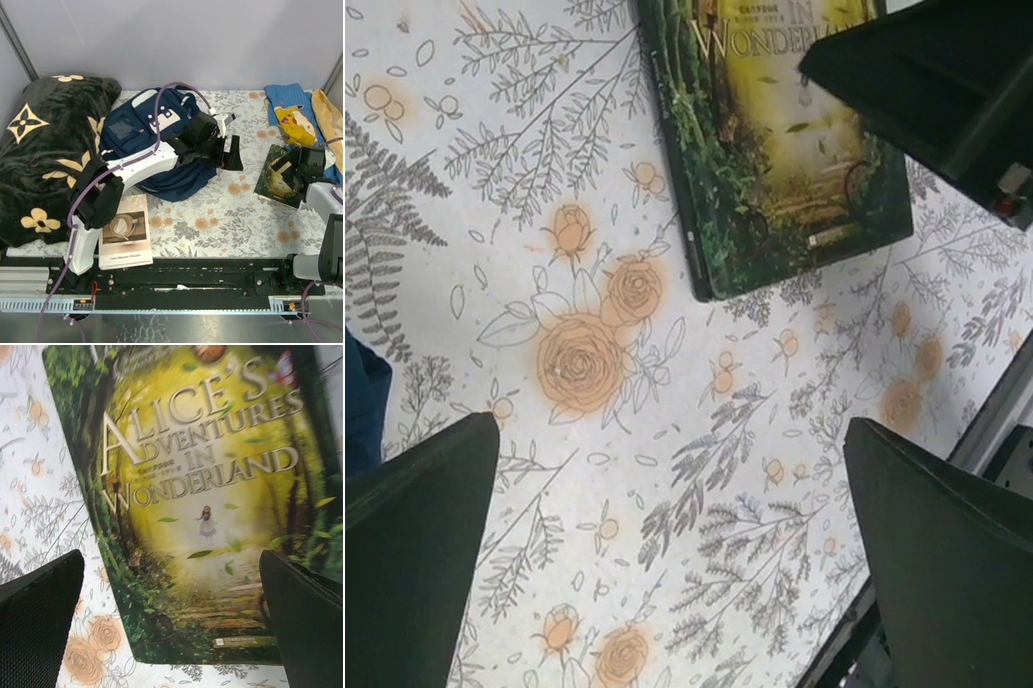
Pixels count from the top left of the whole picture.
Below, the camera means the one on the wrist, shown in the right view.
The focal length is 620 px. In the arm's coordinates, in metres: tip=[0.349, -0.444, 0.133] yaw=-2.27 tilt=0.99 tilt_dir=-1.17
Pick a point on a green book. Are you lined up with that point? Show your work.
Green book: pixel (775, 143)
Spot straight below the gripper: (507, 389)
Gap right in the image ≈ 0.123 m
Gap up in the image ≈ 0.114 m
Image right, in the arm's axes = (cos(yaw), sin(yaw)) = (cos(-2.27), sin(-2.27)) = (-0.644, -0.765)
Image up, in the arm's axes = (-sin(yaw), cos(yaw)) = (0.765, -0.644)
Move = gap right · image right + gap up · image up = 0.123 · (-0.644, -0.765) + 0.114 · (0.765, -0.644) = (0.008, -0.168) m
New position = tip + move = (0.349, -0.444) + (0.008, -0.168) = (0.357, -0.612) m
Distance to move = √(0.008² + (-0.168)²) = 0.168 m
Lined up (within 0.02 m)? 0.168 ≥ 0.02, so no
